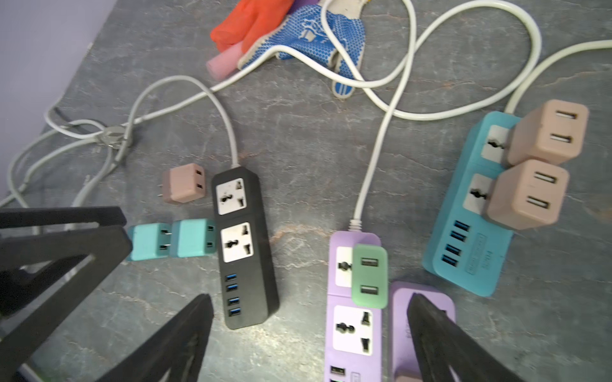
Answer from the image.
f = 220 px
**Question:** Should I tell a person facing the camera to turn to their left from the blue power strip located at column 468, row 243 to find the teal plug located at column 194, row 232?
**Answer:** no

**Question:** If the photo were cut vertically halfway between the blue power strip located at column 468, row 243 and the socket strip located at column 249, row 292, would the blue power strip located at column 468, row 243 be on the left or right piece?
**Answer:** right

